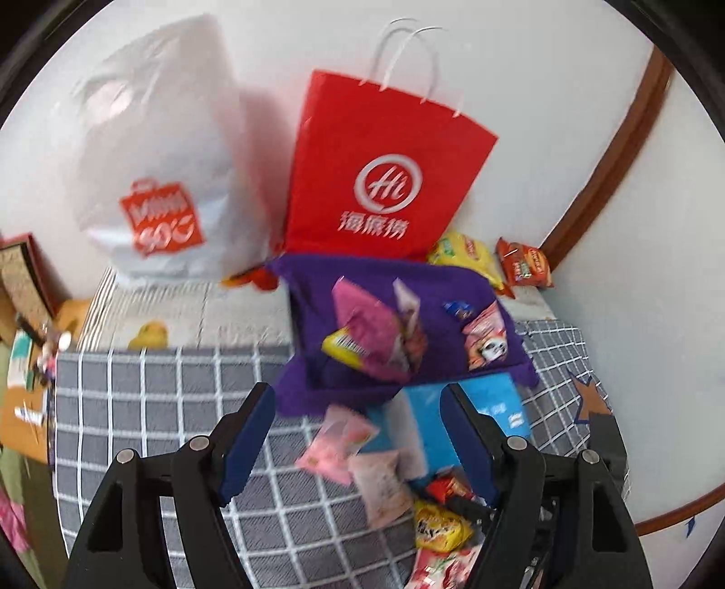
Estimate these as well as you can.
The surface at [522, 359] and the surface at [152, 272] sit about 52.5 cm from each other.
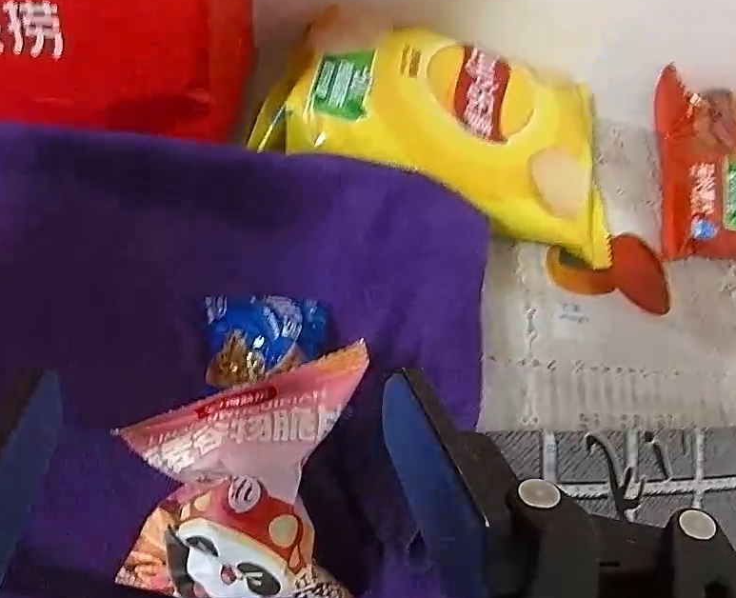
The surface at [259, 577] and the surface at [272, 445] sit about 4.0 cm from each other.
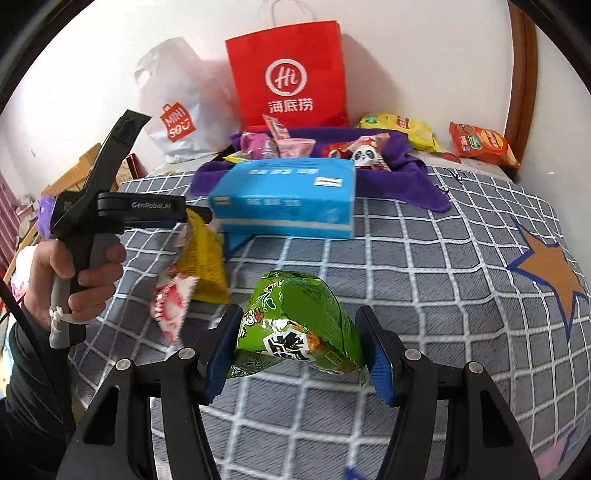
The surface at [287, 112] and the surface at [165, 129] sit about 31.2 cm from each other.
